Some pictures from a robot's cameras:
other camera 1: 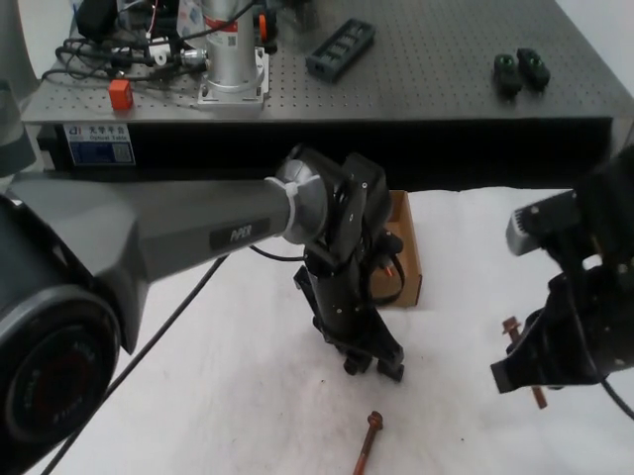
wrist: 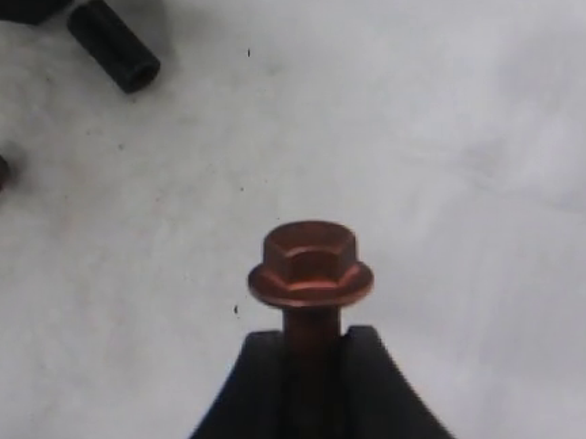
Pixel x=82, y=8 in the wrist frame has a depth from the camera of 25cm.
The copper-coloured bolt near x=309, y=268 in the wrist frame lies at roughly 10cm from the camera.
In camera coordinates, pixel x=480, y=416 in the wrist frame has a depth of 25cm.
